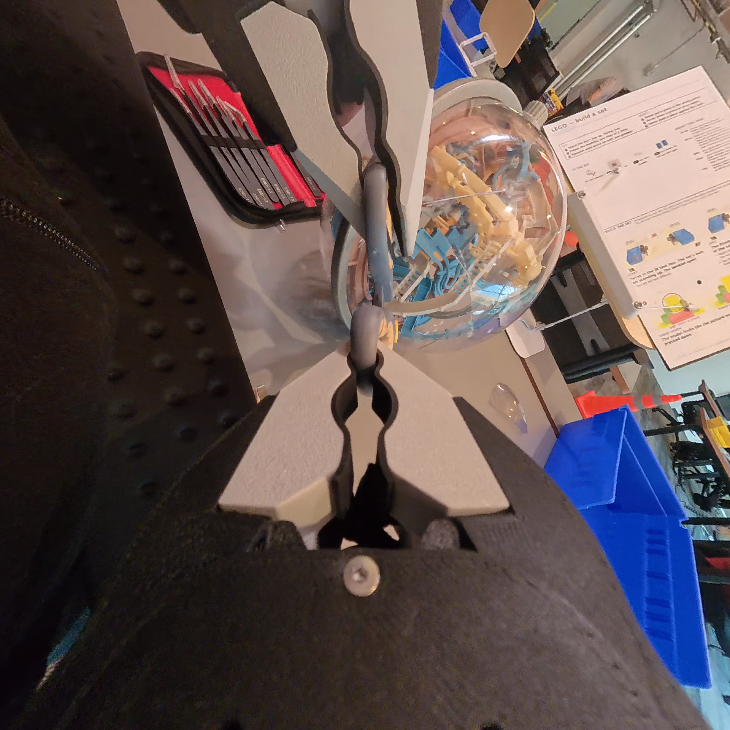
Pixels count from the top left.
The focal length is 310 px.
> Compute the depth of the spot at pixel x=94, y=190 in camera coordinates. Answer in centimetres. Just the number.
18.8
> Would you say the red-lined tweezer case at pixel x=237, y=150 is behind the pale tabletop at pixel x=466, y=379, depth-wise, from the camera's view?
No.
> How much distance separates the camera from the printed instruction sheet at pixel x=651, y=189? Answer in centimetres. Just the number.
48.6
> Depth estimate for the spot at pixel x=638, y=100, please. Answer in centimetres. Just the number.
50.6
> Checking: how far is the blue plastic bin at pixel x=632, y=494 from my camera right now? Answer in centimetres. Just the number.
54.5
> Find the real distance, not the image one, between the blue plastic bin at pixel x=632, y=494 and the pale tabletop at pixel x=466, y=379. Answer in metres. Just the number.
0.414
